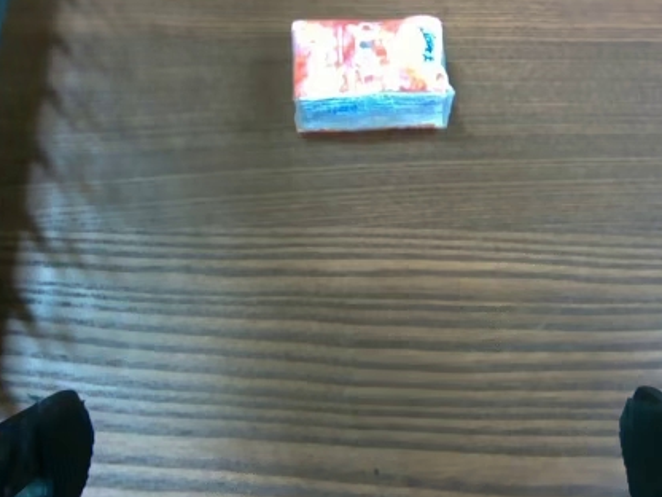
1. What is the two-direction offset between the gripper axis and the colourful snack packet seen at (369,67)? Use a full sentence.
The sideways and vertical offset from the gripper's axis to the colourful snack packet seen at (369,67) is 0.004 m right and 0.037 m up.
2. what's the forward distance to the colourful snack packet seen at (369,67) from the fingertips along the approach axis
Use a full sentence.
The forward offset of the colourful snack packet seen at (369,67) from the gripper's fingertips along the approach axis is 0.177 m.
